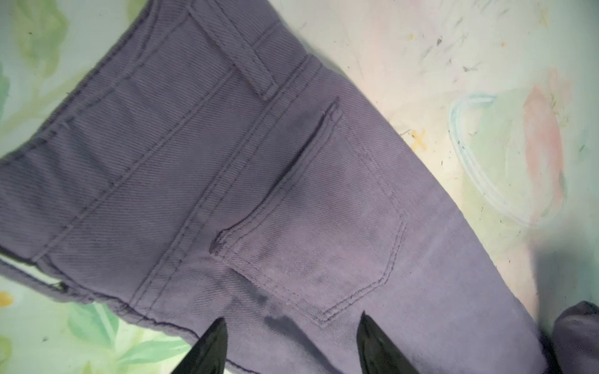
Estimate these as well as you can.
the cloth at (215, 186) depth from viewpoint (cm) = 13.5
left-right and up-down from the tool axis to the cloth at (215, 186) (cm; count right and down as positive) = (-5.1, -3.1)
end effector lateral offset to the back pocket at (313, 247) (cm; use signs: + is right) = +1.4
estimated depth of the back pocket (cm) = 16.3
